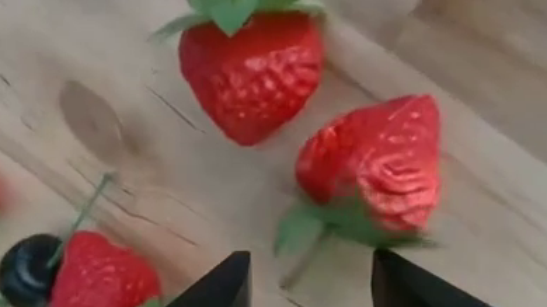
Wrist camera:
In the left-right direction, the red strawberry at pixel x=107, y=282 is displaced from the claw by 2.2 in left.
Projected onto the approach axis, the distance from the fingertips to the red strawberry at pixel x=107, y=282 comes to 0.6 in.
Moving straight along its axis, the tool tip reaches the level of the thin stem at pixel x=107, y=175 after 1.5 in.
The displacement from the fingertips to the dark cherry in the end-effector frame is 3.4 in left, 0.7 in down and 1.0 in forward.
